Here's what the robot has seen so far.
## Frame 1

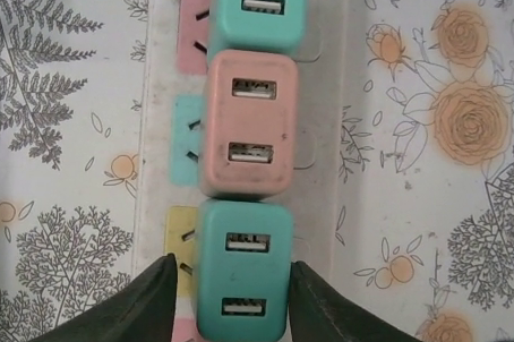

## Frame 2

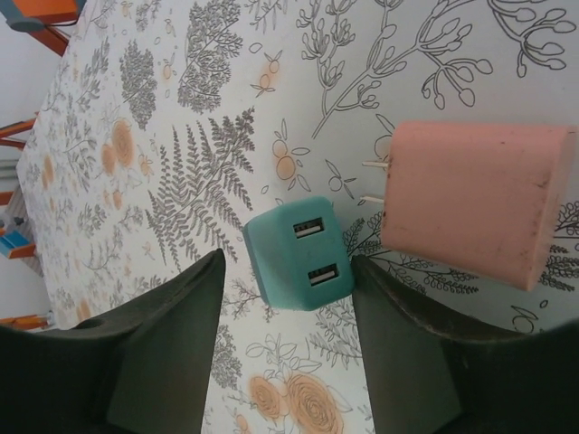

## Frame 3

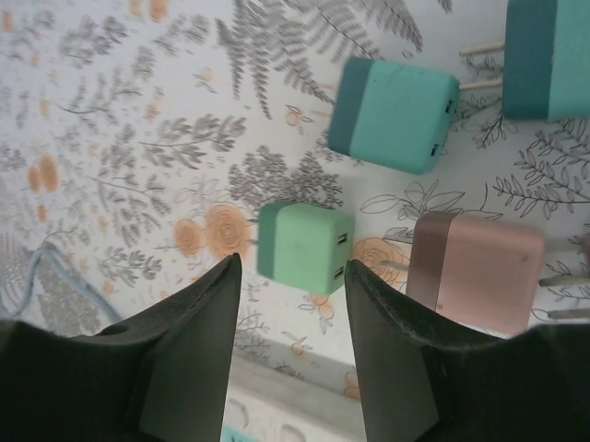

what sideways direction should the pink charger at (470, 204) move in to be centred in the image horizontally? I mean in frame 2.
Left.
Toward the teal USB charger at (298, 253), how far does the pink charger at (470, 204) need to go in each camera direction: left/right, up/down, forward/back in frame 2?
Left: 0.04 m, down: 0.02 m and forward: 0.04 m.
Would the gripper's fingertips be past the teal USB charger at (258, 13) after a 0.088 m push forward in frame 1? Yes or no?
Yes.
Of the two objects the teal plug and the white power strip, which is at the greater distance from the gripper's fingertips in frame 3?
The white power strip.
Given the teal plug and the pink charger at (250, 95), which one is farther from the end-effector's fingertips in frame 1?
The pink charger.
